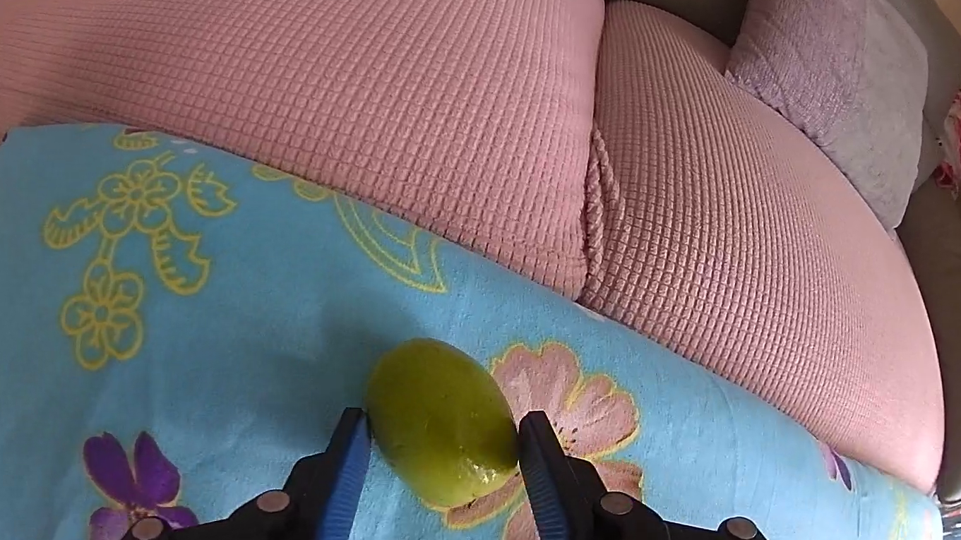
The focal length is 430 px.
<question>Would the green fruit @ column 441, row 421 make it through a 0.019 m-wide passage? Answer yes or no.</question>
<answer>No</answer>
<question>From the green fruit @ column 441, row 421, how far is the blue floral cloth @ column 140, row 322?</question>
<answer>0.100 m</answer>
<question>How far back from the lens is the green fruit @ column 441, row 421?</question>
<answer>0.107 m</answer>
